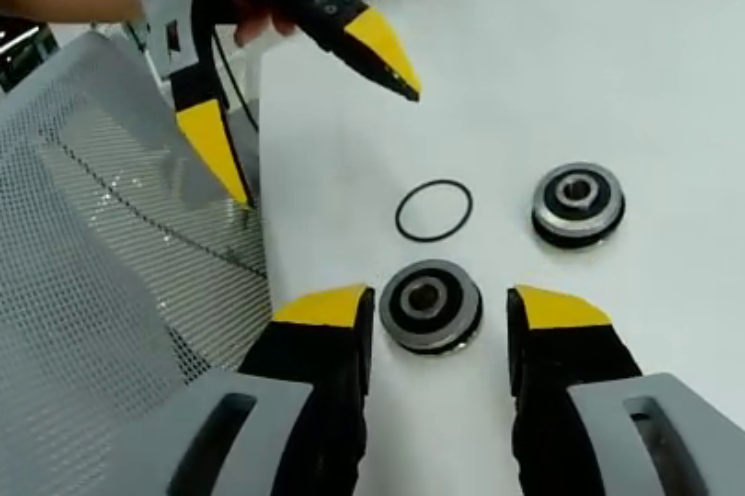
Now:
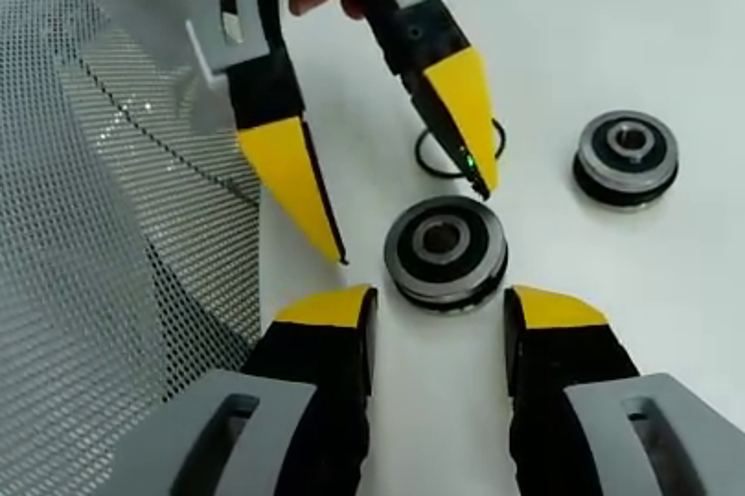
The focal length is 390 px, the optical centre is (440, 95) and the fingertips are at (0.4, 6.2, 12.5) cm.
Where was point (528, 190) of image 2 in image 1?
[495, 243]
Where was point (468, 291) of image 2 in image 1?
[451, 336]
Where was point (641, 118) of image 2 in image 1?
[585, 168]
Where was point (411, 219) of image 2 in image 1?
[398, 283]
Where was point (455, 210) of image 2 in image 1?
[433, 272]
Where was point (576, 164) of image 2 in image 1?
[533, 219]
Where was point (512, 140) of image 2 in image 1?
[477, 204]
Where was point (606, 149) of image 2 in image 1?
[556, 203]
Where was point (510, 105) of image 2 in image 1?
[474, 164]
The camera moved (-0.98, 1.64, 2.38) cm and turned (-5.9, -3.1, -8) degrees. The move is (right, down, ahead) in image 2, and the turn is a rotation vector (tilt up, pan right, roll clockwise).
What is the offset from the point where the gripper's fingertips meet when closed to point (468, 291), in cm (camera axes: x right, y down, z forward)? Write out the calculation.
Same point in image 1: (451, 336)
Lens distortion: too large to triangulate
Depth ≈ 11.0 cm
Right of the camera ≈ 0.9 cm
Down from the camera ≈ 6.1 cm
From the fingertips = (right, down, depth) - fingertips = (0.9, 6.1, 11.0) - (0.4, 6.2, 12.5) = (0.5, -0.1, -1.5) cm
Between the fingers? yes
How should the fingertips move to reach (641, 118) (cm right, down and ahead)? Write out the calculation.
Same point in image 1: (585, 168)
Lens distortion: too large to triangulate
Depth ≈ 14.8 cm
Right of the camera ≈ 8.4 cm
Down from the camera ≈ 1.0 cm
From the fingertips = (right, down, depth) - fingertips = (8.4, 1.0, 14.8) - (0.4, 6.2, 12.5) = (8.0, -5.2, 2.3) cm
Between the fingers? no
